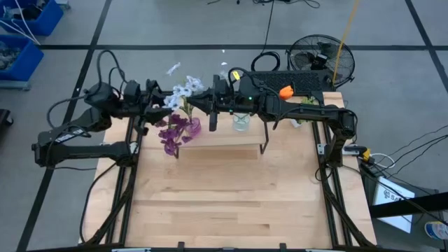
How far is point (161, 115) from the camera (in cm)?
64.6
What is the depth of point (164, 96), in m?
0.664
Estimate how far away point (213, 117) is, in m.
0.598
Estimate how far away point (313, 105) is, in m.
0.653
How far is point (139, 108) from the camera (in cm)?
63.9
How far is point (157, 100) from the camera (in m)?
0.679
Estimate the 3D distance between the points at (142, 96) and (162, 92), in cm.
8.8
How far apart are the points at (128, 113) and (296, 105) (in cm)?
49.6
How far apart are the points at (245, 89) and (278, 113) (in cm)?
13.1
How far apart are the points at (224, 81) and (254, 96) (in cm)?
9.2
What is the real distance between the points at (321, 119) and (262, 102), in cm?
18.6
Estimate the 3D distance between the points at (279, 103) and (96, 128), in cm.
55.1
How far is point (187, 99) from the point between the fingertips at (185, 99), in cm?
1.0
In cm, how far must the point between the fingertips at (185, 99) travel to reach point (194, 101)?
2.8
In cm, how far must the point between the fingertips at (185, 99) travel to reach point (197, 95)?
3.5
